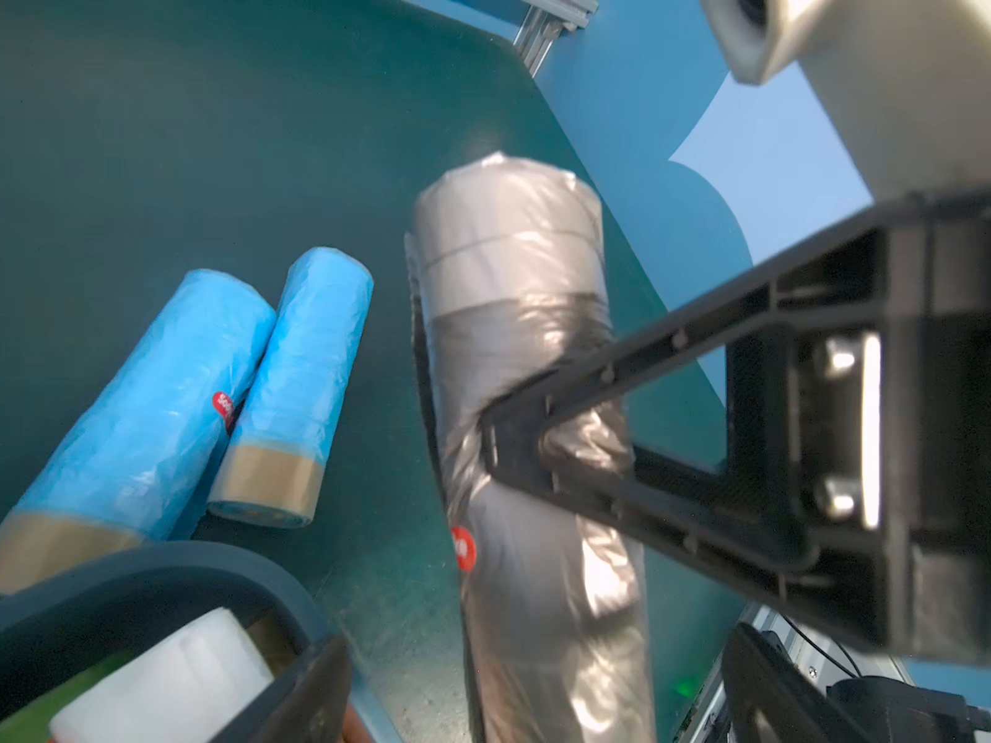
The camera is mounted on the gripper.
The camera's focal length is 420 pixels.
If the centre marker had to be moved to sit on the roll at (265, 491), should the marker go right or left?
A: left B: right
A
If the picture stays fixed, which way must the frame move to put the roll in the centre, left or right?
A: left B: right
A
